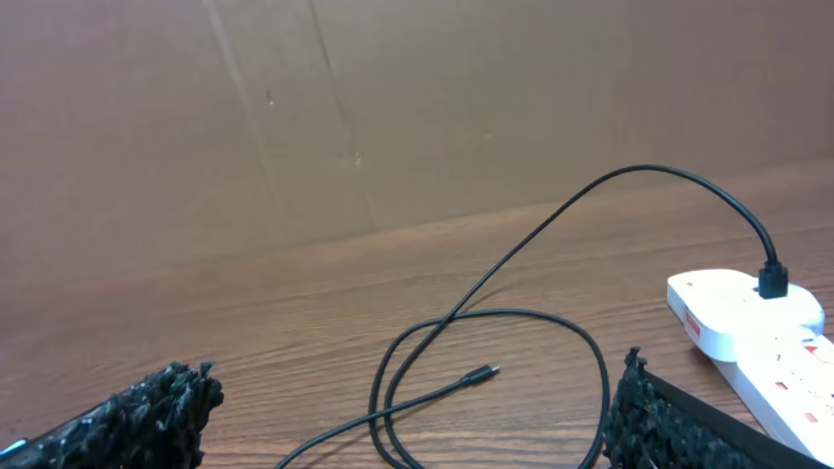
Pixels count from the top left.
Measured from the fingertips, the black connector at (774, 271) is 10.9 inches away.
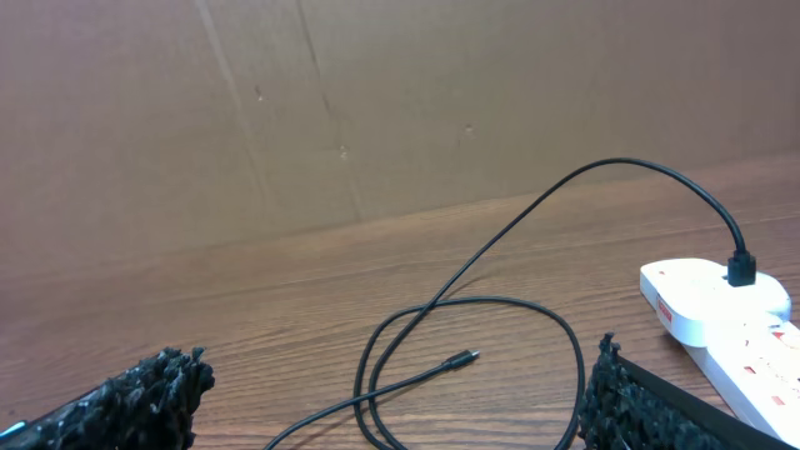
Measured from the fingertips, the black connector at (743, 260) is 10.9 inches away.
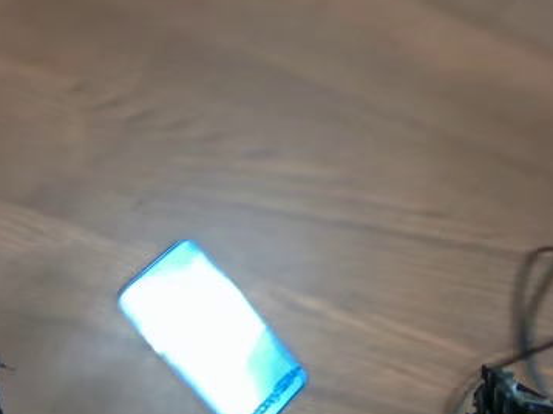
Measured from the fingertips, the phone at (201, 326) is 12.4 inches away.
